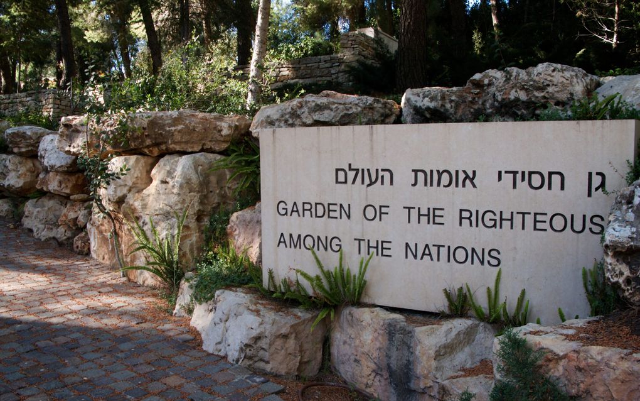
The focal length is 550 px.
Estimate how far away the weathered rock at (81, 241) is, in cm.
769.5
